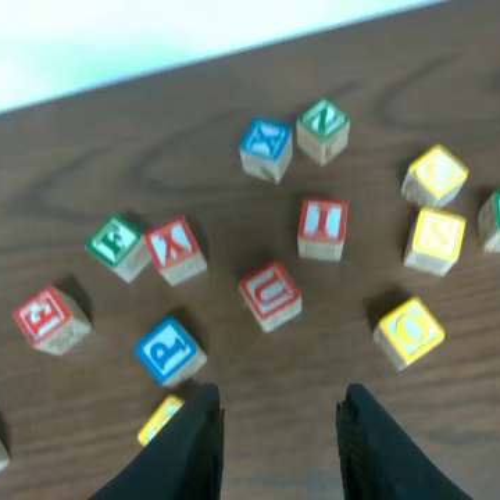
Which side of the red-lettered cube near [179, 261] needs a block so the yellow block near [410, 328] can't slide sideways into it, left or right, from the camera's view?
right
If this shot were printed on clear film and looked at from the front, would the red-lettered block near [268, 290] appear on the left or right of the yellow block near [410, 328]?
left
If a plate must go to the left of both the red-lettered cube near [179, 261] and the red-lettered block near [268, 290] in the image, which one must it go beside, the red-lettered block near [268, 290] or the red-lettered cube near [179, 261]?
the red-lettered cube
